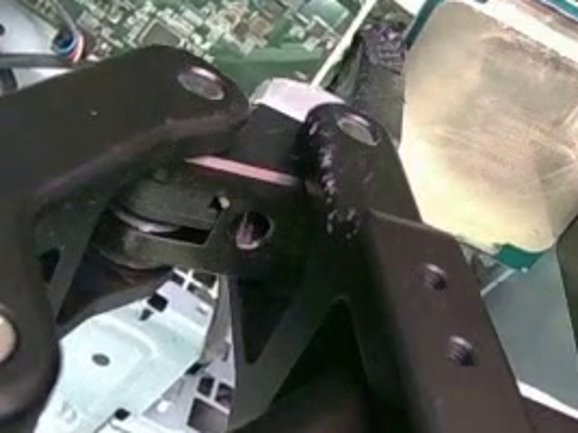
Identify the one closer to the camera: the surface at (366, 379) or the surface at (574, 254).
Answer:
the surface at (366, 379)
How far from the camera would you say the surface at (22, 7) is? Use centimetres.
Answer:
33.5 centimeters
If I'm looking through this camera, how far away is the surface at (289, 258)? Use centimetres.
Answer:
11.6 centimeters
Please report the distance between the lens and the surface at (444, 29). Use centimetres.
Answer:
13.9 centimeters
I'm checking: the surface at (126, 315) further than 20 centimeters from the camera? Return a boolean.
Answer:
true
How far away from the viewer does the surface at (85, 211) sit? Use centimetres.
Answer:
9.4 centimeters
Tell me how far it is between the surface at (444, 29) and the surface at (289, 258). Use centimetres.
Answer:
5.0 centimeters
